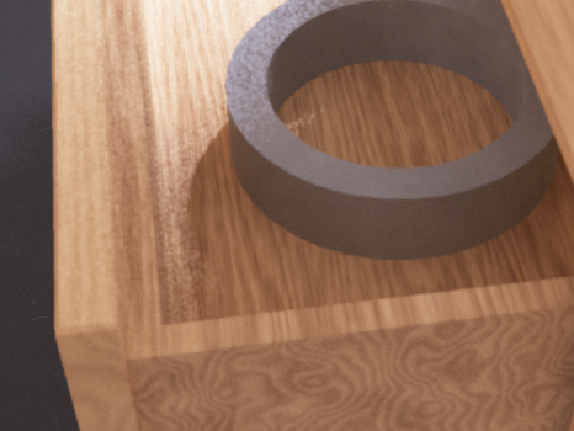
1. Estimate how far from the lens point column 354, row 344 is.
26.9cm
2. Between point column 229, row 225 and point column 457, row 331, which is at greater depth?
point column 229, row 225
3. Are the camera and point column 509, row 52 separated by more than 70cm? Reply YES or NO.
NO
4. How far off is point column 57, row 232 from point column 165, row 35?
17.6cm
5. Tell me the distance from the camera to point column 57, row 232.
27.1cm
6. Please report the distance between the lens and point column 165, row 35.
43.5cm
7. Is point column 198, row 42 at less than 60cm from the camera? Reply YES or NO.
YES
